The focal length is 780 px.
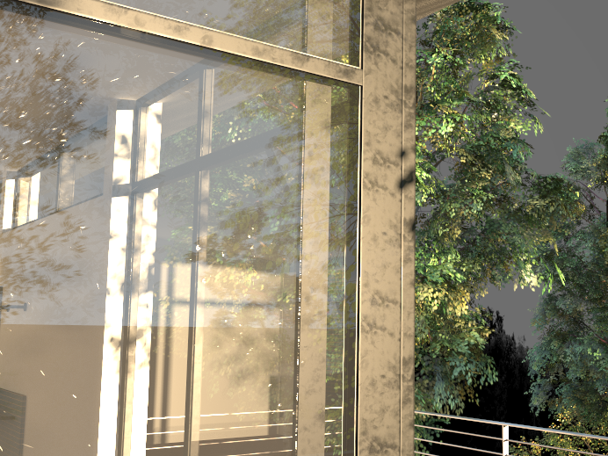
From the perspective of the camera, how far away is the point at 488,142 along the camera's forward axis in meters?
11.2

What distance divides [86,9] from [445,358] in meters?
7.69

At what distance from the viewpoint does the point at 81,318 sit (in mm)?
1748

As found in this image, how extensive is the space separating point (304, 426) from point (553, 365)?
15.6 meters

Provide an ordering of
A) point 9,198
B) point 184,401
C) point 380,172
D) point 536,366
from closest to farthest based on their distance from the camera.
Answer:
point 9,198
point 184,401
point 380,172
point 536,366

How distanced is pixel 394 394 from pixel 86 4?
1.29 metres

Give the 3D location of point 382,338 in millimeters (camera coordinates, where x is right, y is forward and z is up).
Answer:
(222, 2184, -313)

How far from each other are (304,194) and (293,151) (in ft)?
0.39

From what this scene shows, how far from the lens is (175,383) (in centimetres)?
185

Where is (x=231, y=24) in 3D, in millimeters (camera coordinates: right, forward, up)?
(-185, 2025, 526)

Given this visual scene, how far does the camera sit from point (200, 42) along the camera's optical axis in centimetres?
196

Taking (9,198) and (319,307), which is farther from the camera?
(319,307)

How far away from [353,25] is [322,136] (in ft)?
1.18

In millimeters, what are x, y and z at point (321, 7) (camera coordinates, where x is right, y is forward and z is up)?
(50, 2186, 620)

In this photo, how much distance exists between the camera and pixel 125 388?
70.3 inches

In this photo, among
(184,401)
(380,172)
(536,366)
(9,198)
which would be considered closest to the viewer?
(9,198)

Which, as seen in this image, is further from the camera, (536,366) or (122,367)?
(536,366)

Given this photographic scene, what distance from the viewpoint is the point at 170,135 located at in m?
1.90

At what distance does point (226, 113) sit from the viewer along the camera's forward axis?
1991 millimetres

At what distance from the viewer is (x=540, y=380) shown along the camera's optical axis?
17.5 m

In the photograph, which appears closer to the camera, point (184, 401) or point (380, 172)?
point (184, 401)

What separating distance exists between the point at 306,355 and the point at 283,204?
40cm

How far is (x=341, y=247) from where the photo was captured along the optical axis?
2.14 meters
